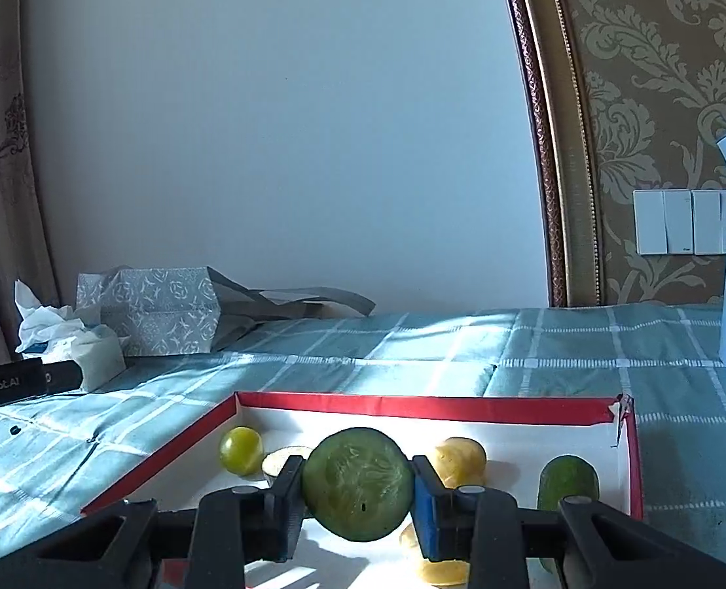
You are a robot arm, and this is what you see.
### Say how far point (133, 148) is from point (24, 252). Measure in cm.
The distance is about 47.3 cm.

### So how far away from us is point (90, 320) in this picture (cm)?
Point (90, 320) sits about 64.2 cm away.

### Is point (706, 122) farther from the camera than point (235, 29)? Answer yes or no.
No.

